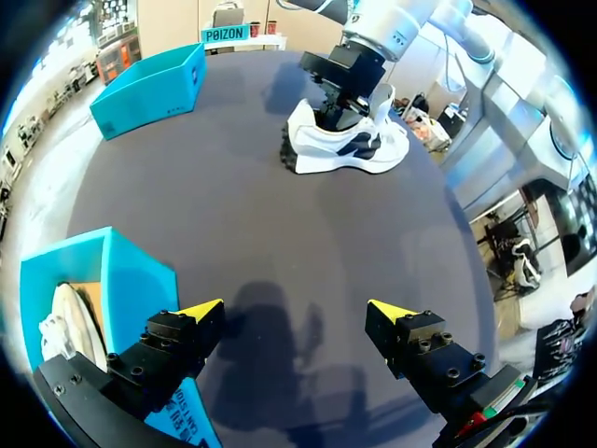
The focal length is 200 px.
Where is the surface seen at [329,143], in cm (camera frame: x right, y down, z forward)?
(5.1, -13.4, 28.8)

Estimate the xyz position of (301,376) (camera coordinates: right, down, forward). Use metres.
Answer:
(0.006, 0.190, 0.201)

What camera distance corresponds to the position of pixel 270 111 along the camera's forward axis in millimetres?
418

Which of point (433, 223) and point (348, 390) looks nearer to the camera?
point (348, 390)

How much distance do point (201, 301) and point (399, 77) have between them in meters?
2.98

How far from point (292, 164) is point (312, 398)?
363 millimetres

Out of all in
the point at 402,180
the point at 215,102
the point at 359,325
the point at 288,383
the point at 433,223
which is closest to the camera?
the point at 288,383

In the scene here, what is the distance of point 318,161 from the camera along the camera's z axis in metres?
0.33

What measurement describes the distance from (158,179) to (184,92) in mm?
243

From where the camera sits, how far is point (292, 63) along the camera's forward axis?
624 millimetres

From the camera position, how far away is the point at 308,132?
273 mm

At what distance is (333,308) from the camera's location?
0.814 ft

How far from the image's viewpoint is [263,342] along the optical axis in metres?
0.22

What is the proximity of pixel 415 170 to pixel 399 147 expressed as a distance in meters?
0.11

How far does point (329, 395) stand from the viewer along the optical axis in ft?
0.63

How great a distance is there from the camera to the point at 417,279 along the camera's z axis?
283 millimetres

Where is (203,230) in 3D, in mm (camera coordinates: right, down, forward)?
(-138, 3, 269)

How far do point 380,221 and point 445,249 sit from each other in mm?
170

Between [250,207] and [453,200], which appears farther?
[453,200]

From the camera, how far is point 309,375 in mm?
203

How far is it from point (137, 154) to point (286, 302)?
1.452 ft

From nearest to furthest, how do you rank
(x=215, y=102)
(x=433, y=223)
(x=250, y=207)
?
(x=250, y=207)
(x=433, y=223)
(x=215, y=102)

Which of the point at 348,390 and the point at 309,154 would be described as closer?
the point at 348,390
